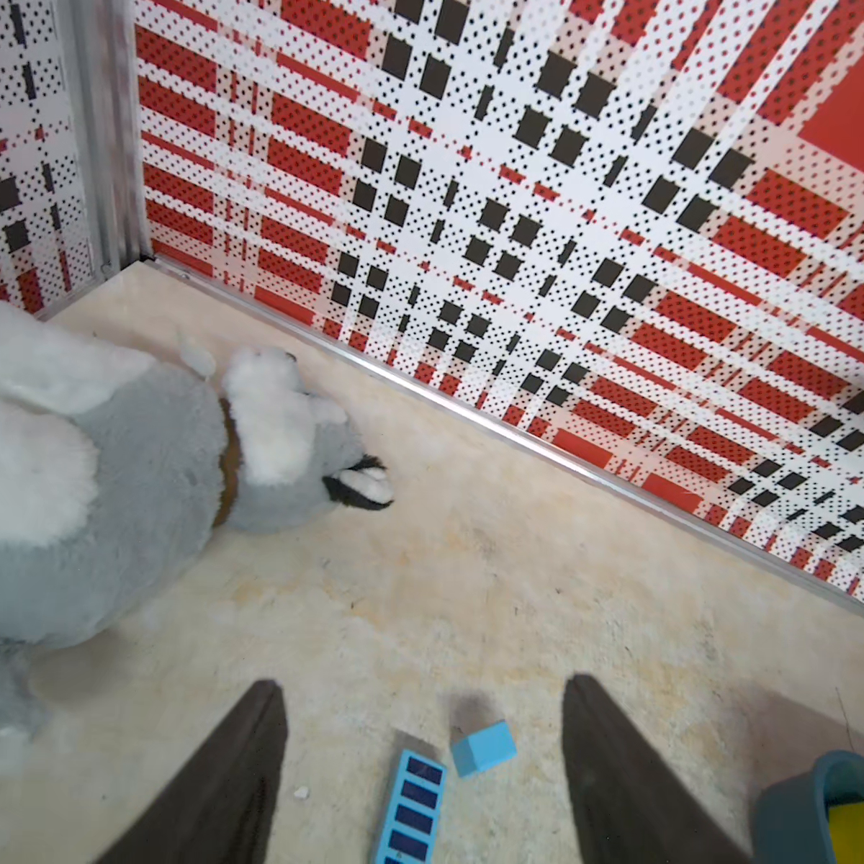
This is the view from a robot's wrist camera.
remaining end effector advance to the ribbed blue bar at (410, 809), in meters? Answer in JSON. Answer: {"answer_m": 0.085}
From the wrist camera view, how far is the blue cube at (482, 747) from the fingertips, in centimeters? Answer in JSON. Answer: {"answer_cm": 22.6}
